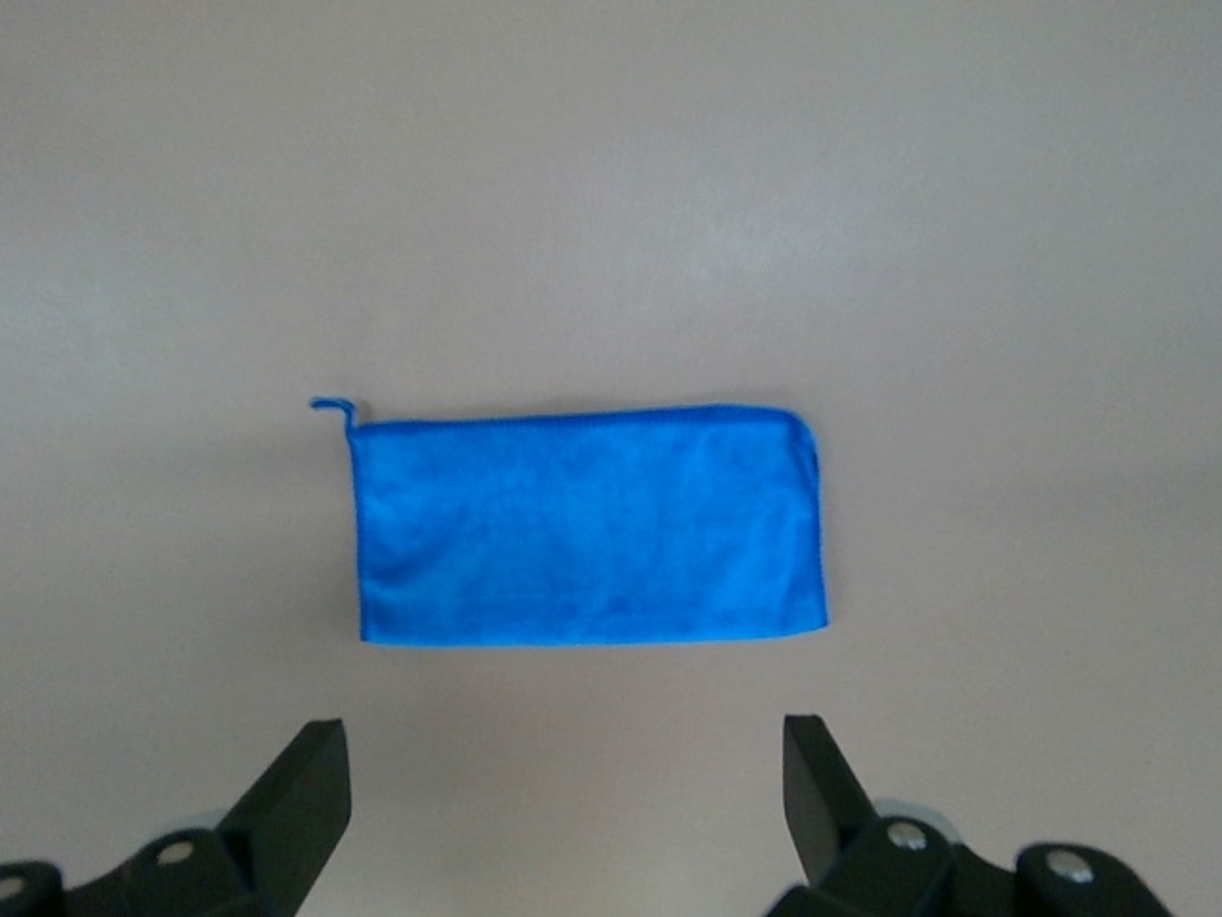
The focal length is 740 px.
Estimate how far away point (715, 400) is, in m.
0.452
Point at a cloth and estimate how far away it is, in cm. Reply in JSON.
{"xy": [663, 524], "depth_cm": 46.3}
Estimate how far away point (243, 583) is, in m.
0.477
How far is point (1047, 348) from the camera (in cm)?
44.2
